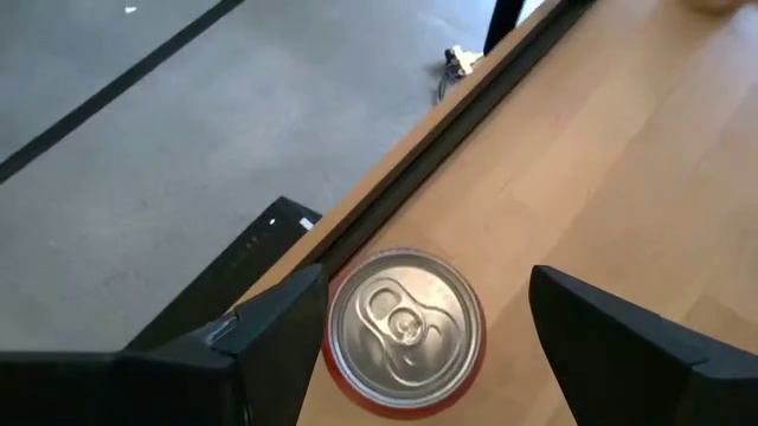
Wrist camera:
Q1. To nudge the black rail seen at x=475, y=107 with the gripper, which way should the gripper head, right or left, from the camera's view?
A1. Right.

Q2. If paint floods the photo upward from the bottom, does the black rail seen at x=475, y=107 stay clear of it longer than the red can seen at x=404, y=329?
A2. Yes.

